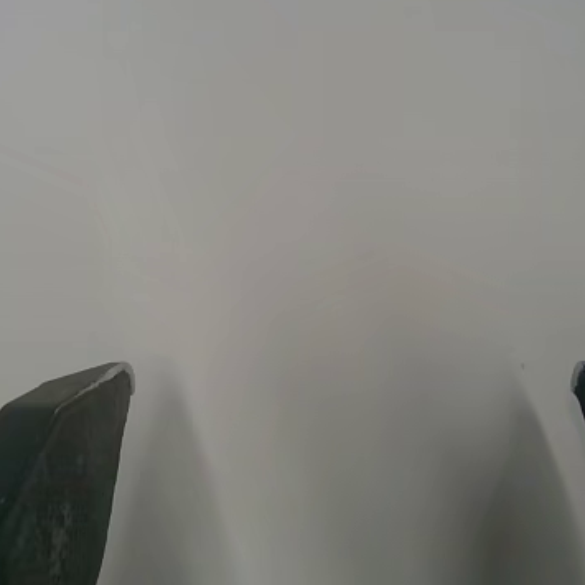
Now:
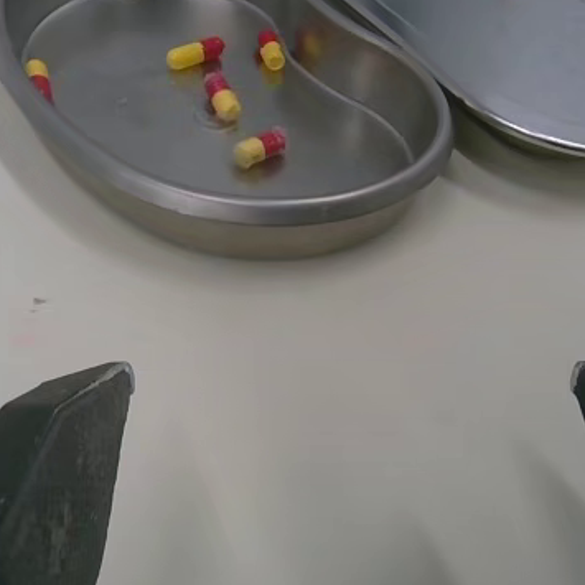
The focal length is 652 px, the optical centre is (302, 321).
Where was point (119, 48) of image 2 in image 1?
out of view
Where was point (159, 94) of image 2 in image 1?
out of view
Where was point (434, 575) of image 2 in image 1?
out of view
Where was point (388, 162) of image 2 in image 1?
out of view
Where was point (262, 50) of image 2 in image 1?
out of view
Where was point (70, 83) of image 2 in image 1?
out of view
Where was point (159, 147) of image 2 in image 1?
out of view
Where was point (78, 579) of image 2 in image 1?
on the gripper
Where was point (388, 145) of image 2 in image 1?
out of view
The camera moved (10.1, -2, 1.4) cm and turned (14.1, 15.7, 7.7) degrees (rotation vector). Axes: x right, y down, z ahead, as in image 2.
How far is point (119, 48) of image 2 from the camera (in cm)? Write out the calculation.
In image 1: out of view, so can't triangulate
Depth: about 24.8 cm
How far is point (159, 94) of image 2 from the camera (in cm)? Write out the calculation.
In image 1: out of view, so can't triangulate
Depth: about 23.4 cm
